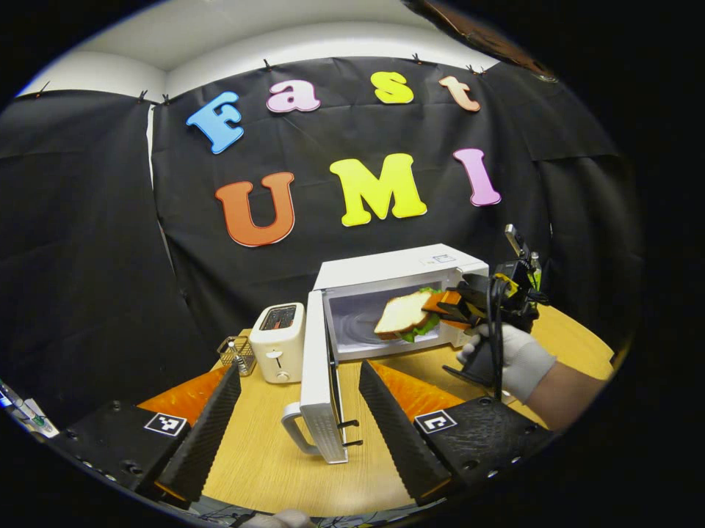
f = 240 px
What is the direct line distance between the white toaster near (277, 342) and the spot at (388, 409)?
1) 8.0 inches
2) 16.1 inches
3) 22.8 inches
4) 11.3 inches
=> 2) 16.1 inches
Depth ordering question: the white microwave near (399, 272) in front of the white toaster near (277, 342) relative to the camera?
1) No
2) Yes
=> 1) No
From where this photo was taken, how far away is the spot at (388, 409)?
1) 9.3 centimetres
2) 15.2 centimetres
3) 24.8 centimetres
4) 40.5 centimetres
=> 1) 9.3 centimetres
